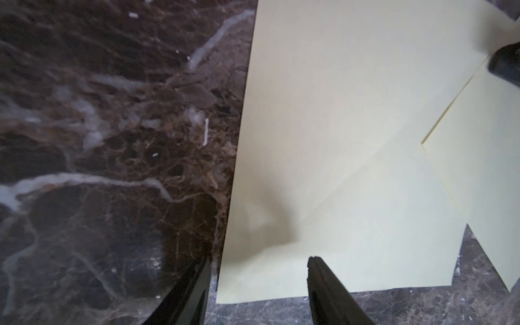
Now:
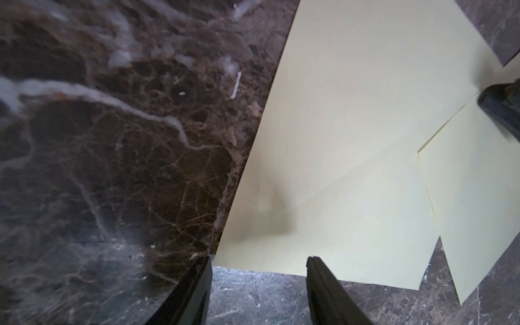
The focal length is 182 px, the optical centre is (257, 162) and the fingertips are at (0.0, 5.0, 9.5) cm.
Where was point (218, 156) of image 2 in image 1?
[202, 202]
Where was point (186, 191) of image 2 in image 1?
[178, 241]
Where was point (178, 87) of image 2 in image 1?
[150, 150]
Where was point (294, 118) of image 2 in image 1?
[271, 146]
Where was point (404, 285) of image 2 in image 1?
[433, 283]
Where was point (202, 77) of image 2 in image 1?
[171, 133]
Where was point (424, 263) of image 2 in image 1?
[453, 255]
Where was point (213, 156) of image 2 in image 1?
[197, 203]
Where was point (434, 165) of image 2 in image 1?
[444, 152]
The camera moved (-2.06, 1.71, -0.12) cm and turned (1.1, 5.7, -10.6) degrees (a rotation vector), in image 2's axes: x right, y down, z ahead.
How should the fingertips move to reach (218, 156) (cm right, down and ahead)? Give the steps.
In image 1: (202, 202)
Lens distortion: small
Corrected for the turn = (202, 202) rotated by (-1.1, -5.7, 10.6) degrees = (174, 194)
Shift in x = 174 - 218 = -44 px
Pixels from centre = 174 - 257 = -83 px
Depth = (focal length * move right - pixels from centre * move ahead) / shift = (182 * (-2.06) - (-83) * (-0.12)) / (-44) = (-374.92 - 9.96) / (-44) = -384.88 / (-44) = 8.7 cm
Right of the camera = (x - centre x) * depth / focal length = (218 - 257) * 8.7 / 182 = -1.9 cm
Down from the camera = (y - centre y) * depth / focal length = (156 - 162) * 8.7 / 182 = -0.3 cm
From the fingertips = (right, down, depth) - fingertips = (-1.9, -0.3, 8.7) - (0.0, 5.0, 9.5) = (-1.9, -5.3, -0.8) cm
Between the fingers? no
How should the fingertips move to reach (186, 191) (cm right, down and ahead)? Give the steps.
In image 1: (178, 241)
Lens distortion: small
Corrected for the turn = (178, 241) rotated by (-1.1, -5.7, 10.6) degrees = (140, 231)
Shift in x = 140 - 186 = -46 px
Pixels from centre = 140 - 257 = -117 px
Depth = (focal length * move right - pixels from centre * move ahead) / shift = (182 * (-2.06) - (-117) * (-0.12)) / (-46) = (-374.92 - 14.04) / (-46) = -388.96 / (-46) = 8.5 cm
Right of the camera = (x - centre x) * depth / focal length = (186 - 257) * 8.5 / 182 = -3.3 cm
Down from the camera = (y - centre y) * depth / focal length = (191 - 162) * 8.5 / 182 = 1.4 cm
From the fingertips = (right, down, depth) - fingertips = (-3.3, 1.4, 8.5) - (0.0, 5.0, 9.5) = (-3.3, -3.6, -1.0) cm
Between the fingers? no
